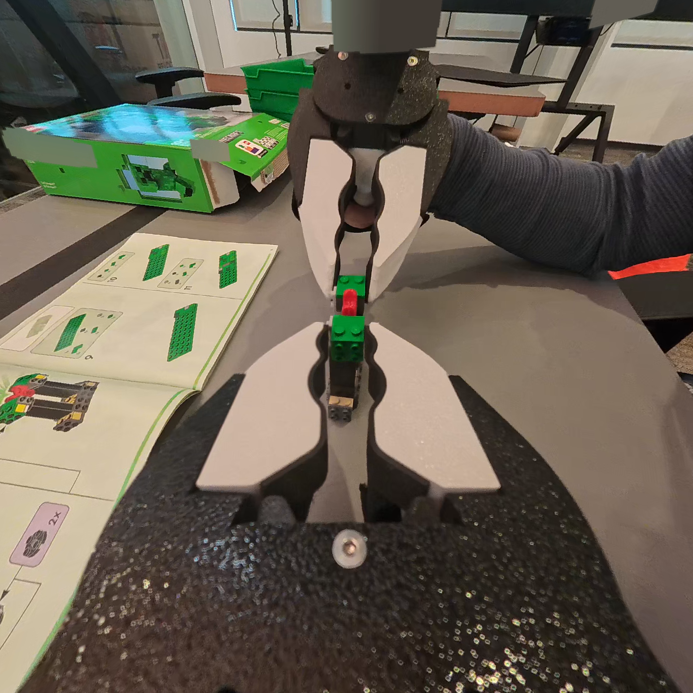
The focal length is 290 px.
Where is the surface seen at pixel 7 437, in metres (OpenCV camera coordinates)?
(-0.200, 0.053, 0.171)

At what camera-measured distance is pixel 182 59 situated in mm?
3123

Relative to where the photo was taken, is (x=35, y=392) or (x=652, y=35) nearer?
(x=35, y=392)

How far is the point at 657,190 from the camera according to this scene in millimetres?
244

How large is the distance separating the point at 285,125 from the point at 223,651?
586mm

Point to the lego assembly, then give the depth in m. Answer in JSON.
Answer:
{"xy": [347, 337], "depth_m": 0.137}

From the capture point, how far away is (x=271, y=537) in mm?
51

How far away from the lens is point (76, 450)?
167 millimetres

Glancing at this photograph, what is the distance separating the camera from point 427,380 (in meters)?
0.093

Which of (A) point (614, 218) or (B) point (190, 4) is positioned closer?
(A) point (614, 218)

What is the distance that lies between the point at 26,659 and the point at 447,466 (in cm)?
19.4

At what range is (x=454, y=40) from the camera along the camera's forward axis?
2.845 meters

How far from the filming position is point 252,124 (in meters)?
0.433

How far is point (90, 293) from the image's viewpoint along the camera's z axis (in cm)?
27.8

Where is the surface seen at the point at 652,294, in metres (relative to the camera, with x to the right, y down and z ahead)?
(0.410, -0.069, 0.390)

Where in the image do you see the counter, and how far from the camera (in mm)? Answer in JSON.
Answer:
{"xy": [506, 356], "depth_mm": 242}

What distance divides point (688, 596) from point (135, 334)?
1.247ft

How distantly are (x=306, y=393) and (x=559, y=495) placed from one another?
0.065 meters

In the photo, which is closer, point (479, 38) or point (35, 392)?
point (35, 392)
